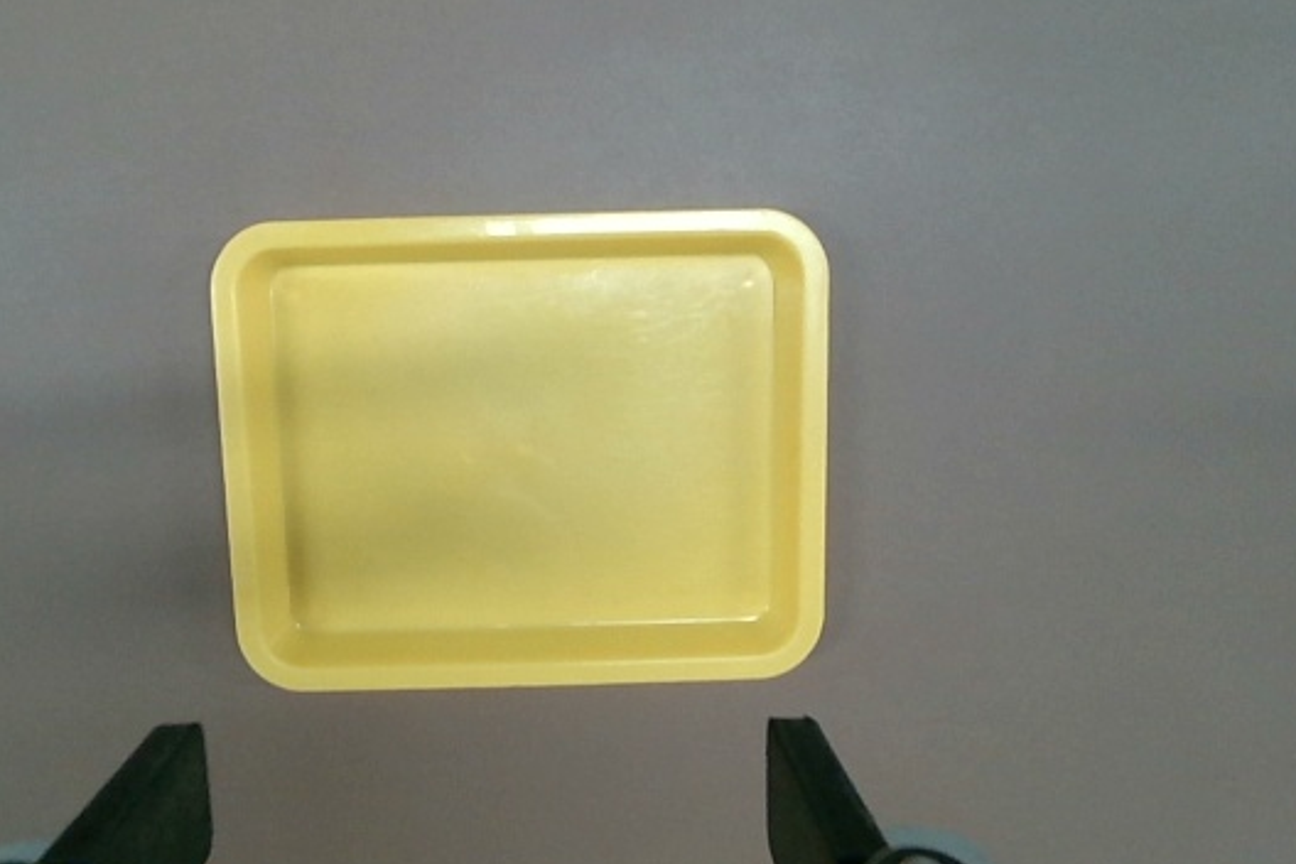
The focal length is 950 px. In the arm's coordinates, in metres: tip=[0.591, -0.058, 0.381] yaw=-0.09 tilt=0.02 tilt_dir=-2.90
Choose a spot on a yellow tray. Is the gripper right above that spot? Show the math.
Yellow tray: pixel (251, 460)
Spot straight below the gripper: (537, 414)
Gap right in the picture ≈ -0.158 m
Gap up in the picture ≈ -0.020 m
Picture right, in the arm's axes = (cos(yaw), sin(yaw)) = (cos(-0.09), sin(-0.09)) = (0.996, -0.090)
Picture up, in the arm's axes = (-sin(yaw), cos(yaw)) = (0.090, 0.996)
Move = gap right × picture right + gap up × picture up = -0.158 × (0.996, -0.090) + (-0.020) × (0.090, 0.996) = (-0.159, -0.006) m
Target = tip + move = (0.591, -0.058) + (-0.159, -0.006) = (0.432, -0.064) m
Length of the move = √((-0.159)² + (-0.006)²) = 0.159 m
Lined up (within 0.02 m)? 0.159 ≥ 0.02, so no
